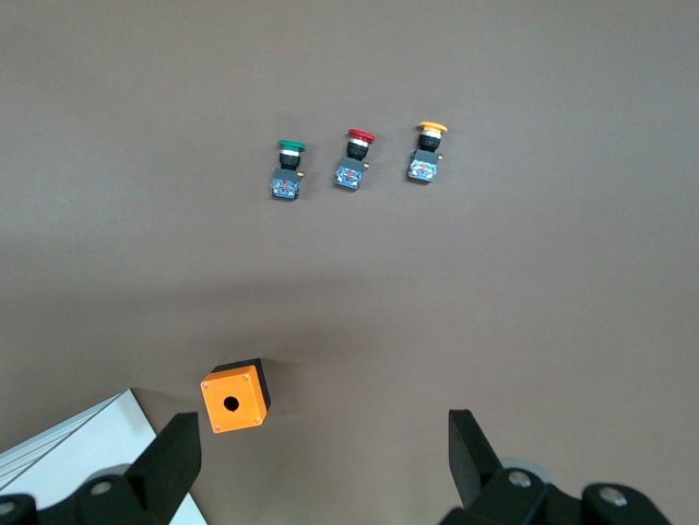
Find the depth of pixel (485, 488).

Roughly 10 centimeters from the viewpoint.

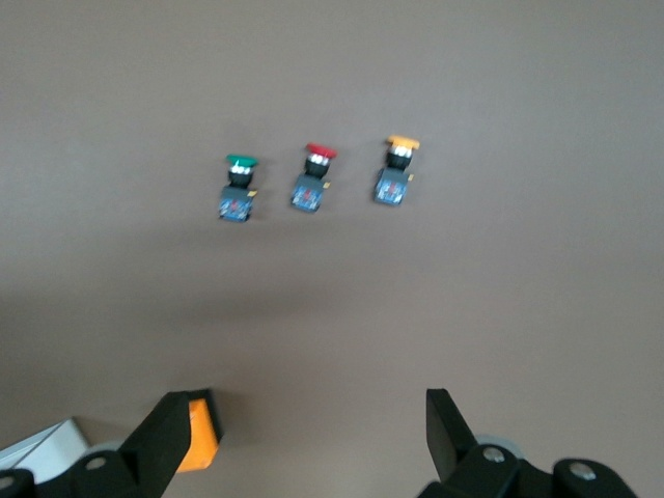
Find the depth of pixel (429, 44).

Roughly 48 centimeters from the viewpoint.

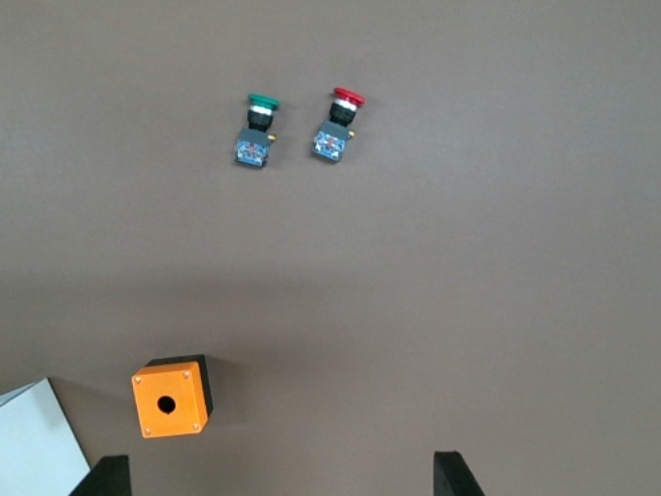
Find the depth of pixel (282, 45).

Roughly 61 centimeters from the viewpoint.

